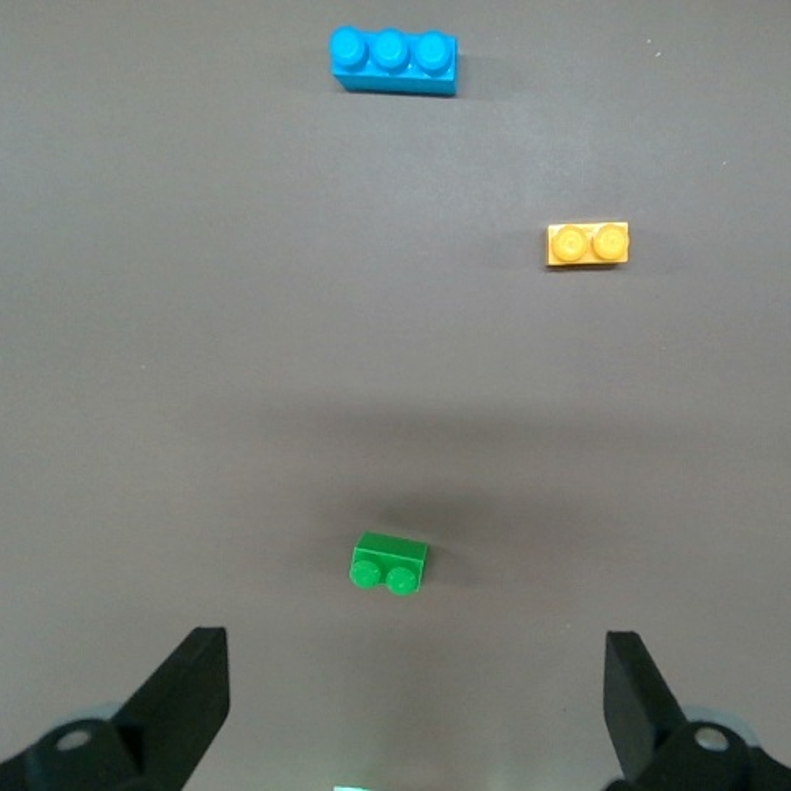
How far to the side of the end effector does the yellow block lie (centimeters)? No need to be exact. Say it as you would aloud.
Answer:
ten centimetres to the right
How far in the gripper's pointing direction does the yellow block lie beyond the fingertips (centimeters)? No need to be exact. Say it as you would aloud.
Answer:
thirty-four centimetres
Up or down relative to the camera picture to get the arm pointing at the yellow block?
Answer:
up
